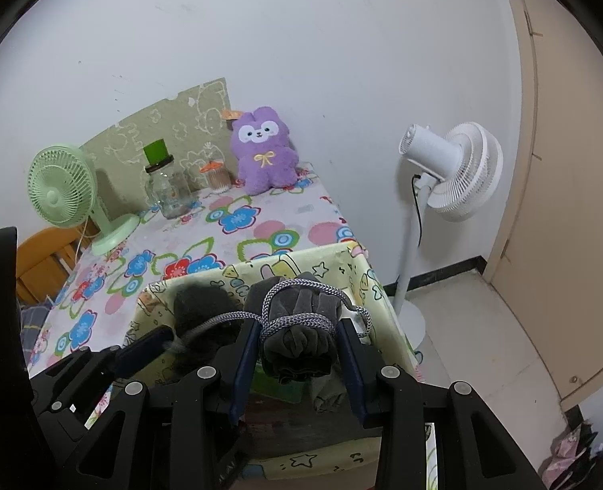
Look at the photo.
(1) how far away is pixel x=198, y=68 from the camera in this shot
Use a full sentence.
Solution: The estimated depth of pixel x=198, y=68 from the camera is 45 cm.
(2) Find out if pixel x=231, y=357 is farther than 3.4 cm from the camera
True or false?
Solution: true
(3) Give me the depth of pixel x=425, y=262. Use a full sentence.
Solution: Pixel x=425, y=262 is at a depth of 103 cm.
(4) Tell me whether pixel x=384, y=209 is closer to the camera than pixel x=200, y=226. True or false?
Solution: false
(5) I'm trying to figure out if pixel x=155, y=321 or pixel x=490, y=285 is closer to the camera. Which? Use a full sentence.
Solution: Between pixel x=155, y=321 and pixel x=490, y=285, the one closer to the camera is pixel x=155, y=321.
(6) Distance, pixel x=384, y=209 to pixel x=198, y=68? Use a full sentence.
Solution: From pixel x=384, y=209 to pixel x=198, y=68 it is 71 cm.
(7) Roughly how far is pixel x=425, y=262 from pixel x=155, y=321 in the actual scene? Use a full sentence.
Solution: A string stretched from pixel x=425, y=262 to pixel x=155, y=321 would measure 110 cm.
